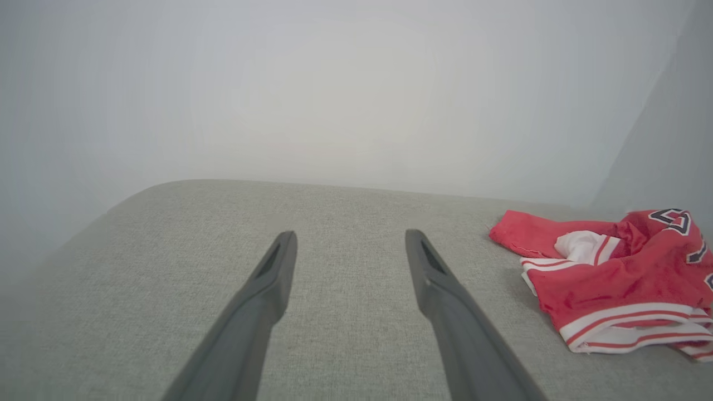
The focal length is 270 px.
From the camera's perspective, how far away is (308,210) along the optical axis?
0.387 m

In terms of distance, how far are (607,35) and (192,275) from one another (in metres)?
0.811

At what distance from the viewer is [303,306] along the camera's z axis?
0.804 feet

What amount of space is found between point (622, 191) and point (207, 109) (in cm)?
102.2

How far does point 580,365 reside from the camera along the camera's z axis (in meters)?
0.213

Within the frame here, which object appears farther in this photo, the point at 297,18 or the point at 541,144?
the point at 541,144

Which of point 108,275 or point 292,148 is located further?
point 292,148

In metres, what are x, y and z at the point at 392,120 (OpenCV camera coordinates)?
(0.077, -0.149, 0.559)

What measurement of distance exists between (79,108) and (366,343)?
0.689m

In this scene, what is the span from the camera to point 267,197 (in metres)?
0.421

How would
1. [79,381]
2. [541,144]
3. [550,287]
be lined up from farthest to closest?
[541,144] → [550,287] → [79,381]

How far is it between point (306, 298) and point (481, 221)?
0.268m

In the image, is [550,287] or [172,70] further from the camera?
[172,70]

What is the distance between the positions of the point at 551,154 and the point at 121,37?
0.904 m

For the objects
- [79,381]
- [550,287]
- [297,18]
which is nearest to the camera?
[79,381]

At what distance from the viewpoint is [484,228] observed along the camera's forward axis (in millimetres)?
370

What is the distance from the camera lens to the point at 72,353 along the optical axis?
19.9 cm

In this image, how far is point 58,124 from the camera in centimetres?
52.4

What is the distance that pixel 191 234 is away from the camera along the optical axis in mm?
332

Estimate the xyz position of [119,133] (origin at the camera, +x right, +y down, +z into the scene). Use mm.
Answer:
(-481, -122, 542)

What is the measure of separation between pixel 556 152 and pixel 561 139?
0.031 meters

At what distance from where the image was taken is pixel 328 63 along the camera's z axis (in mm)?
498

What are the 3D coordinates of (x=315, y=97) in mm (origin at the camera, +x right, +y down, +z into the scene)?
(-77, -184, 526)
